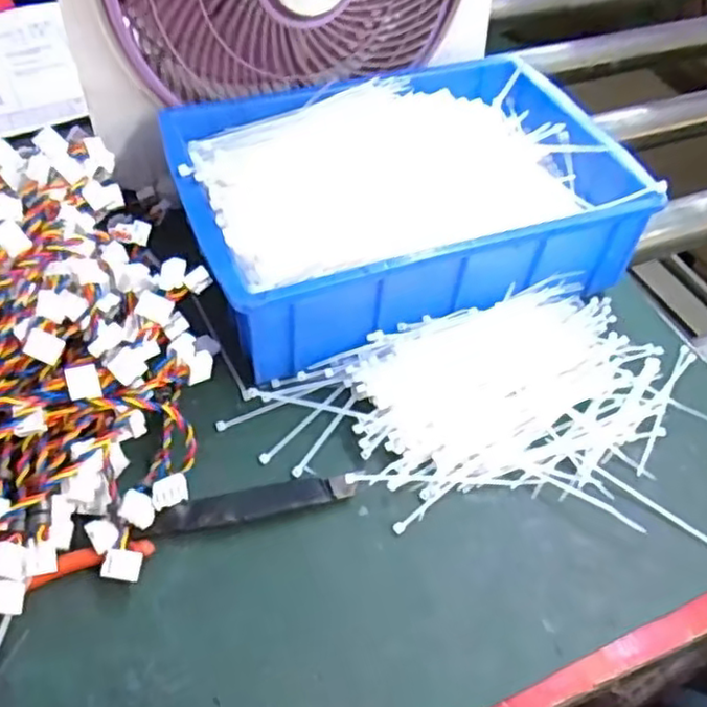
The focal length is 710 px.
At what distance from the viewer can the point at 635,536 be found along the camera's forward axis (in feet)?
1.306

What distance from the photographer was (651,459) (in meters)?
0.433

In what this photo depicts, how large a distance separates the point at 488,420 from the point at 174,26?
0.328 metres

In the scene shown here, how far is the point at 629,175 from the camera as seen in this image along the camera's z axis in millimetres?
482

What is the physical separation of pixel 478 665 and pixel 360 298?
0.687 ft

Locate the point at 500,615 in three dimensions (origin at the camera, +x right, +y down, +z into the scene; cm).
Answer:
(7.7, 13.7, 37.2)

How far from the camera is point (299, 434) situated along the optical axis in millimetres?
430

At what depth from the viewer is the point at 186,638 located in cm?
35.2

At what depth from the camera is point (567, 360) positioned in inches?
18.46

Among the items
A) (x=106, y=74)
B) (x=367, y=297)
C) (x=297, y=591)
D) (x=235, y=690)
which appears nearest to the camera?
(x=235, y=690)

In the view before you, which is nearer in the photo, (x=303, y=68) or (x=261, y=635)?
(x=261, y=635)

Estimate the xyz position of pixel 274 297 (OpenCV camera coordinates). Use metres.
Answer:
(-0.043, -0.031, 0.392)

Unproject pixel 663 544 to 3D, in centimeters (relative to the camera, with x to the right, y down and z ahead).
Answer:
(17.3, 10.7, 39.8)

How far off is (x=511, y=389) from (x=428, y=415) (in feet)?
0.180

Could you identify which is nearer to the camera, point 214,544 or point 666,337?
point 214,544

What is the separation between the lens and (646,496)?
1.377 ft

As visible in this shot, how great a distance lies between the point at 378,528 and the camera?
1.303 ft

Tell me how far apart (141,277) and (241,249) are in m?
0.059

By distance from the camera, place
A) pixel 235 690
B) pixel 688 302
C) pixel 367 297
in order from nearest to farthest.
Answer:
pixel 235 690, pixel 367 297, pixel 688 302

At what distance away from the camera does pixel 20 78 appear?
66.3 centimetres

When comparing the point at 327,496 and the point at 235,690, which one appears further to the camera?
the point at 327,496

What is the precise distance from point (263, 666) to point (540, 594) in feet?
0.491

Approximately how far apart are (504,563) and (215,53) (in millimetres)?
380
